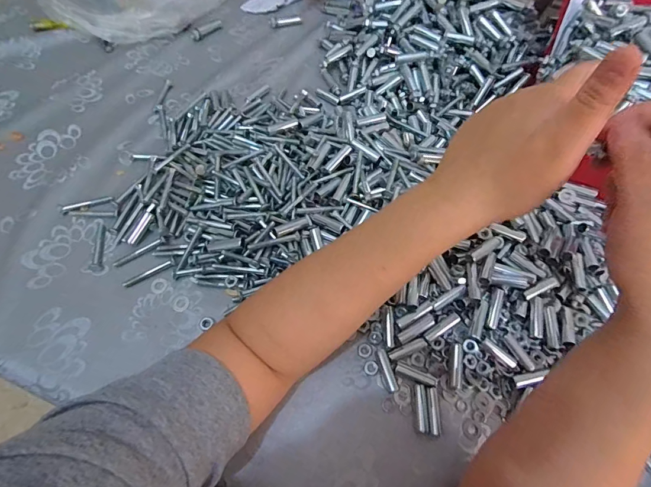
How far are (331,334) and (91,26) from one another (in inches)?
22.82

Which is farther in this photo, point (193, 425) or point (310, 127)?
point (310, 127)

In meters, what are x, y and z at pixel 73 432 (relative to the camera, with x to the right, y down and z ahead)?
(-0.138, 0.104, 0.195)

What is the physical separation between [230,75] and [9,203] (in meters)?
0.316

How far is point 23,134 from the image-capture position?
1.477ft

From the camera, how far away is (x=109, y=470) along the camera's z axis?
7.47 inches

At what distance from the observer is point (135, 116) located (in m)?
0.472

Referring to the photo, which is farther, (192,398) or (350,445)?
(350,445)

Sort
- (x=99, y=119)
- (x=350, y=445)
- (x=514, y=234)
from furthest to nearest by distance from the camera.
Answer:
(x=99, y=119) → (x=514, y=234) → (x=350, y=445)

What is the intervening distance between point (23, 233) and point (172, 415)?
30.7 centimetres

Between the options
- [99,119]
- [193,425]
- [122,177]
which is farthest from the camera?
[99,119]

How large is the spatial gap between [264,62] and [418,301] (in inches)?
16.28

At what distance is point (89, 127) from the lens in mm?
465

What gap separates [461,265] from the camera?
1.187 feet

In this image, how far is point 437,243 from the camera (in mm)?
220

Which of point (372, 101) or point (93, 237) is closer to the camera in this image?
point (93, 237)

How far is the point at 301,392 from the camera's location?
0.329 m

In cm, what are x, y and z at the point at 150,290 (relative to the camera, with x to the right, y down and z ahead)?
(-18.0, 4.8, 36.5)

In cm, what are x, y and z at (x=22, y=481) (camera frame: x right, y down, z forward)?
(-14.4, 11.3, 16.9)

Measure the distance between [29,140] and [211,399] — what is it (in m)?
0.427

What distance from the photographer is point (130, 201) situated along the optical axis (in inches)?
16.04

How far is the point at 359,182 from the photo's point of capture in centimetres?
40.2

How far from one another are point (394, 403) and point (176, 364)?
0.195 meters
